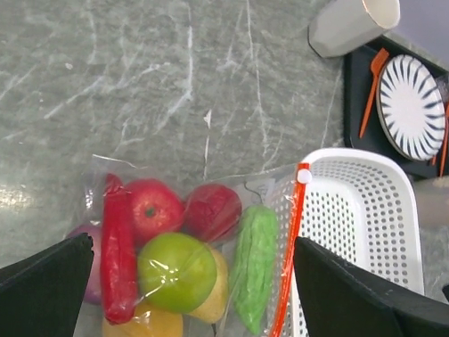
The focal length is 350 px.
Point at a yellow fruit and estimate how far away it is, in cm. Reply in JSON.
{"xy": [210, 311], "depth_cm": 36.1}
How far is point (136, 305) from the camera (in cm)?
30.0
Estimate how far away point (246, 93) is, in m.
0.492
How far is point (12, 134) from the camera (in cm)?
35.1
